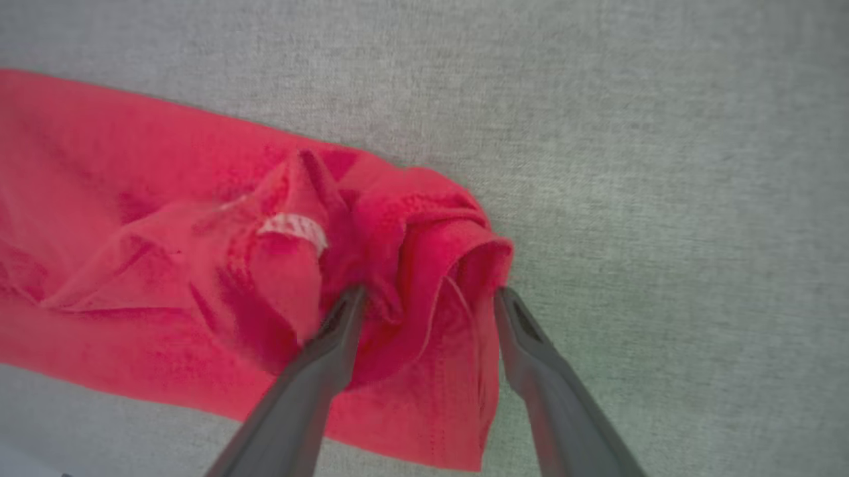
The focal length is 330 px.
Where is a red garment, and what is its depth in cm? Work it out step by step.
Pixel: (187, 320)
Edge pixels: (209, 411), (272, 129)
Size in pixels = sqrt((272 - 209)^2 + (411 - 129)^2) = 289 px
Physical size ≈ 12.7 cm
Distance from the camera = focal length * physical size / size in pixels = 330 * 12.7 / 289 = 14.5 cm
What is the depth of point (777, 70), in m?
0.105
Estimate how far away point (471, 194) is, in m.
0.121
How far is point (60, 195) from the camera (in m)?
0.142
